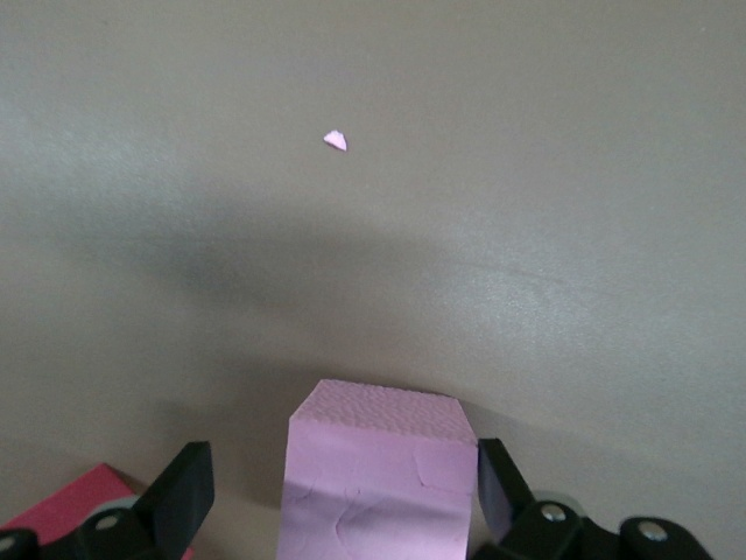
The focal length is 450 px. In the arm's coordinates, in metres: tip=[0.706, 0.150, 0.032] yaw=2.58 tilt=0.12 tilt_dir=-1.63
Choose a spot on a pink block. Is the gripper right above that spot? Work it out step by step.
Pink block: pixel (379, 467)
Spot straight below the gripper: (346, 446)
Offset right in the image ≈ 0.013 m
Offset up in the image ≈ 0.005 m (measured parallel to the ground, though from here the point appears below the landing spot)
Image right, in the arm's axes = (cos(yaw), sin(yaw)) = (cos(2.58), sin(2.58)) = (-0.846, 0.533)
Image up, in the arm's axes = (-sin(yaw), cos(yaw)) = (-0.533, -0.846)
Move = offset right × image right + offset up × image up = 0.013 × (-0.846, 0.533) + 0.005 × (-0.533, -0.846) = (-0.014, 0.003) m
Target = tip + move = (0.706, 0.150) + (-0.014, 0.003) = (0.692, 0.153) m
Distance to move = √((-0.014)² + 0.003²) = 0.014 m
Lined up (within 0.02 m)? 0.014 < 0.02, so yes
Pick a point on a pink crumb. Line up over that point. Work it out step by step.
Pink crumb: pixel (335, 140)
Spot straight below the gripper: (346, 446)
Offset right in the image ≈ -0.007 m
Offset up in the image ≈ 0.122 m
Image right, in the arm's axes = (cos(yaw), sin(yaw)) = (cos(2.58), sin(2.58)) = (-0.846, 0.533)
Image up, in the arm's axes = (-sin(yaw), cos(yaw)) = (-0.533, -0.846)
Move = offset right × image right + offset up × image up = -0.007 × (-0.846, 0.533) + 0.122 × (-0.533, -0.846) = (-0.059, -0.107) m
Target = tip + move = (0.706, 0.150) + (-0.059, -0.107) = (0.647, 0.043) m
Distance to move = √((-0.059)² + (-0.107)²) = 0.122 m
Lined up to begin with (within 0.02 m)? 0.122 ≥ 0.02, so no
